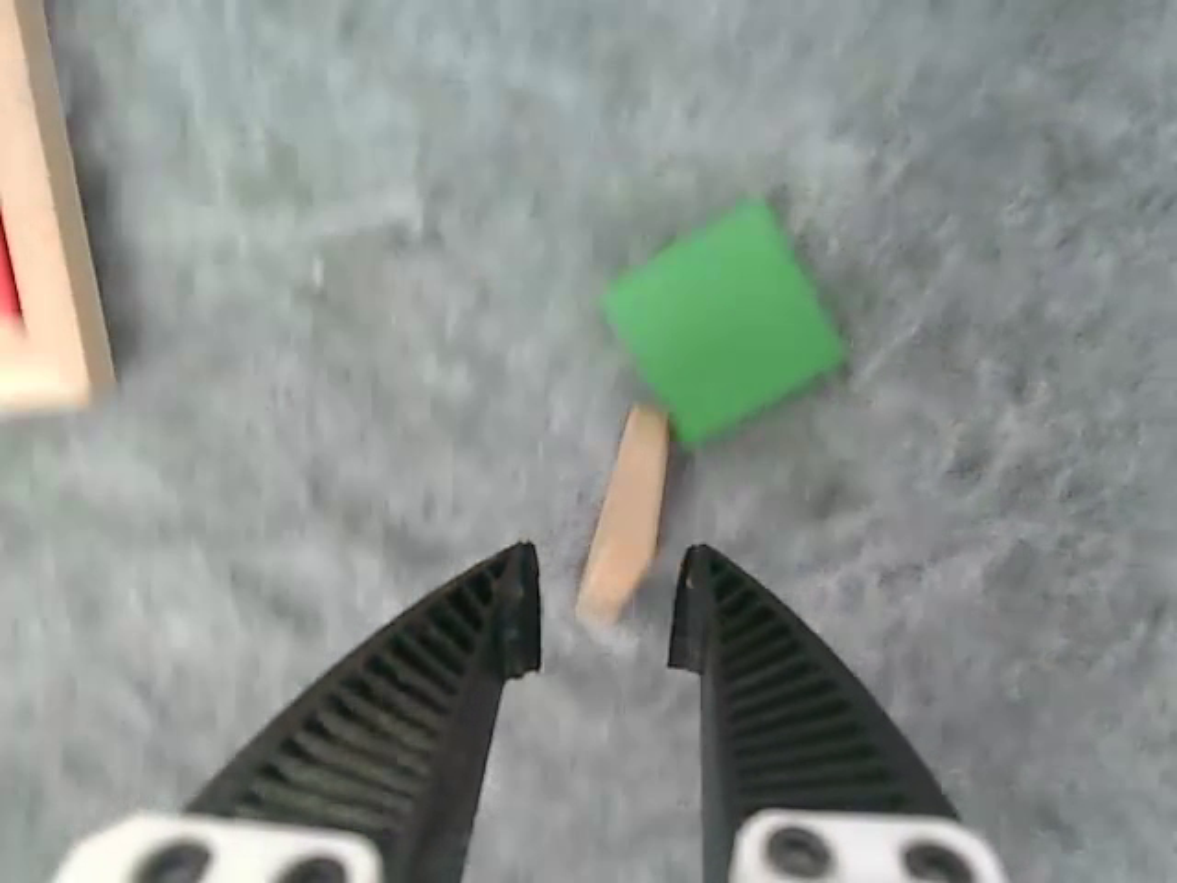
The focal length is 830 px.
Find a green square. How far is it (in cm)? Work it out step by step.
Position in the image: (725, 330)
Edge pixels: (639, 371), (806, 276)
Apparent size = √((806 - 639)² + (371 - 276)²) = 192 px
Actual size ≈ 3.7 cm
Depth = focal length × actual size / apparent size = 830 × 3.7 / 192 = 16.0 cm
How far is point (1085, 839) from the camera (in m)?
0.193
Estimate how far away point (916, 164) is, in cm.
16.5
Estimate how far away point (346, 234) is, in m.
0.161
